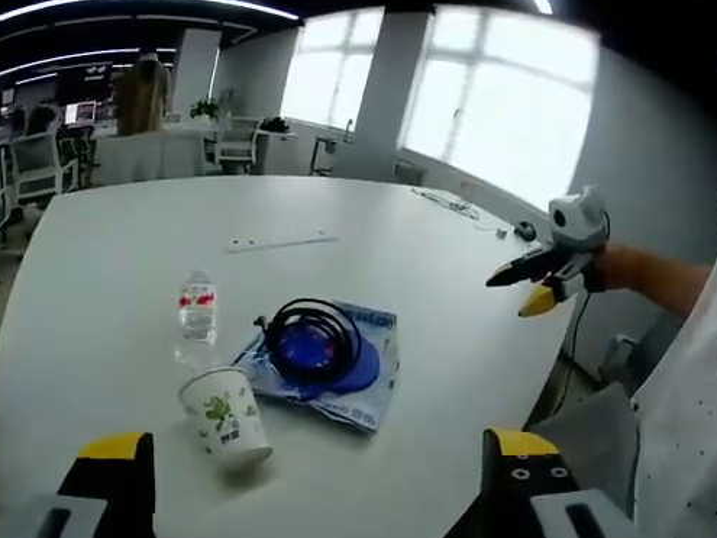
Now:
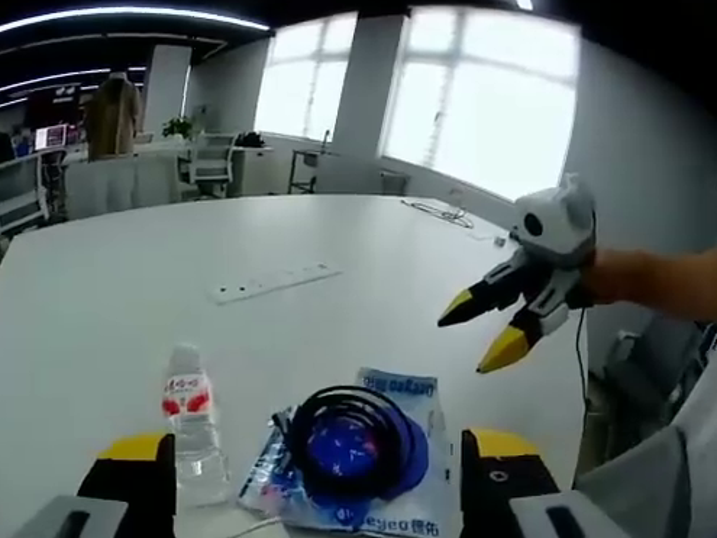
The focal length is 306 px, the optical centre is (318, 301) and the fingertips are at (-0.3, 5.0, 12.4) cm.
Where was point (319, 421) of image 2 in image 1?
[292, 326]
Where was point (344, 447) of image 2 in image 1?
[309, 348]
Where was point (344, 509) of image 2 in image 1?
[300, 389]
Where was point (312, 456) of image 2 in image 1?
[283, 350]
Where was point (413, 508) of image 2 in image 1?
[359, 404]
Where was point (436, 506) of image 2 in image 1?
[378, 407]
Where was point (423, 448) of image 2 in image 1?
[372, 360]
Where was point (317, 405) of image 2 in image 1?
[292, 313]
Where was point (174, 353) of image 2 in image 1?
[191, 273]
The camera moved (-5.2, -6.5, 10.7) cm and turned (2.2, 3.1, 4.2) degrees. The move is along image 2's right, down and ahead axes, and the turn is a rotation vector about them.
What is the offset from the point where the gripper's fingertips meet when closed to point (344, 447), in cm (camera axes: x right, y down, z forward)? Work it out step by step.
Same point in image 1: (309, 348)
Lens distortion: too large to triangulate
Depth ≈ 26.8 cm
Right of the camera ≈ 2.4 cm
Down from the camera ≈ 13.9 cm
Offset = (right, down, depth) - fingertips = (2.4, 13.9, 26.8) - (-0.3, 5.0, 12.4) = (2.7, 8.9, 14.4) cm
Between the fingers? no
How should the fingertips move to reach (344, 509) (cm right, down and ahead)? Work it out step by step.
Same point in image 1: (300, 389)
Lens distortion: too large to triangulate
Depth ≈ 21.2 cm
Right of the camera ≈ 2.1 cm
Down from the camera ≈ 17.4 cm
Offset = (right, down, depth) - fingertips = (2.1, 17.4, 21.2) - (-0.3, 5.0, 12.4) = (2.4, 12.4, 8.8) cm
Between the fingers? no
